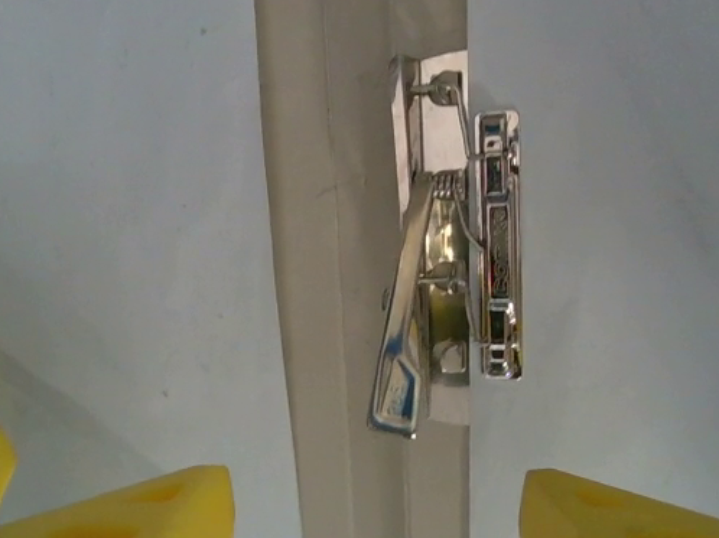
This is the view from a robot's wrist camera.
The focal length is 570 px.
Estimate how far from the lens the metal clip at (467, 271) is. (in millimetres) Approx. 151 millimetres.
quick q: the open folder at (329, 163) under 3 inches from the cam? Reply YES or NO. NO.
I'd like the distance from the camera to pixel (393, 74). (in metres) Approx. 0.147 metres.
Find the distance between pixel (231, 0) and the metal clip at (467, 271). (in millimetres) Approx. 99 millimetres.
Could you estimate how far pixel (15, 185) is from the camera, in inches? Approx. 7.4 inches.
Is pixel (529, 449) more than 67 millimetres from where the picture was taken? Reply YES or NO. YES.
